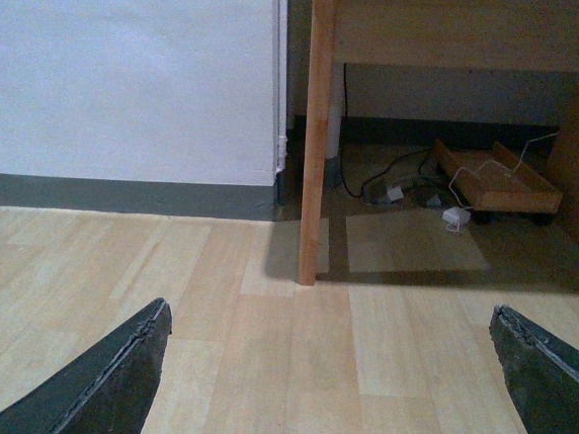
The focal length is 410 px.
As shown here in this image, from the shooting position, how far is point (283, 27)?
0.913 meters

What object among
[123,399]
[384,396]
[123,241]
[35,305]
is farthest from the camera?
[123,241]

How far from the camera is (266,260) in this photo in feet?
3.307

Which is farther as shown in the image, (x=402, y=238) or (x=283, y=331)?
(x=402, y=238)

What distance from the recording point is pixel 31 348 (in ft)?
2.432

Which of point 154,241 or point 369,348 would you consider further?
point 154,241

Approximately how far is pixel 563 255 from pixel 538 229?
5.21 inches

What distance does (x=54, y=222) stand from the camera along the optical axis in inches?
44.40

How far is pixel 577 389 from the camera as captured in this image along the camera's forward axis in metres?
0.072

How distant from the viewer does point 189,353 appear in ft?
2.438

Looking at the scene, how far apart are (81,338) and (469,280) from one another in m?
0.853

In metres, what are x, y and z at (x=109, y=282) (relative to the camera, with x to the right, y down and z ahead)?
(-0.408, 0.150, 0.914)

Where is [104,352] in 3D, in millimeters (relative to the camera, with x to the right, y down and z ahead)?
(-36, 26, 77)

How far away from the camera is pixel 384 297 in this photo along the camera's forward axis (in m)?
0.890

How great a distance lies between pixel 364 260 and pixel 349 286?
11.5 centimetres

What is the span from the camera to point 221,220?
1147mm

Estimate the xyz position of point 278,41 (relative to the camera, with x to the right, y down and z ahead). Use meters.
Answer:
(-0.023, -0.392, 0.919)

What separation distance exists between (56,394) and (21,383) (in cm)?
78.3

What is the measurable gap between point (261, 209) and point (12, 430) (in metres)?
1.047

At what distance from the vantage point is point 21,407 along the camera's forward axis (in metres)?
0.063

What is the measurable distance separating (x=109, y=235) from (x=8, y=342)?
0.382 metres

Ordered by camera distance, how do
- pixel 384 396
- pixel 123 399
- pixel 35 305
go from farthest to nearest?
1. pixel 35 305
2. pixel 384 396
3. pixel 123 399

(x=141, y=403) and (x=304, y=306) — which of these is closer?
(x=141, y=403)
